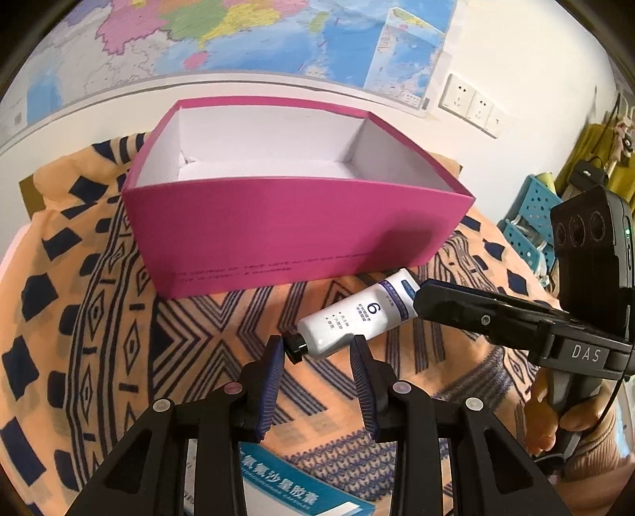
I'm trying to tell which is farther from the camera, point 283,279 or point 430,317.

Given point 283,279 and point 430,317, the farther one from the lens is point 283,279.

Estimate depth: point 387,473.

The depth at point 387,473 is 12.3 centimeters.

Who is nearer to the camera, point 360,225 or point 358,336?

Of point 358,336 and point 360,225, the one nearer the lens is point 358,336.

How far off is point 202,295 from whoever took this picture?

Point 202,295 appears at a camera distance of 18.6 centimeters.

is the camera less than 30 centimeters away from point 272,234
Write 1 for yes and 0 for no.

1

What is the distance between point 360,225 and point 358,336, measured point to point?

distance from point 360,225 to point 358,336 is roughly 9.5 centimeters

